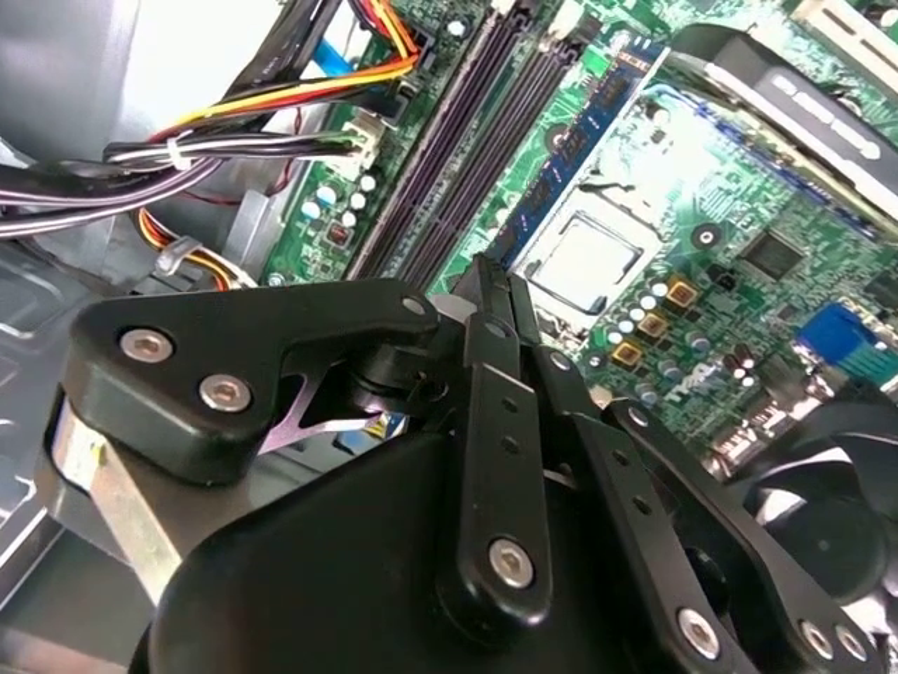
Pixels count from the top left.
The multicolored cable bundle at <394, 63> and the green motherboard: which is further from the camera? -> The green motherboard.
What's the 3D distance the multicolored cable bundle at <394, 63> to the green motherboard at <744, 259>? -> Roughly 16.4 centimetres.
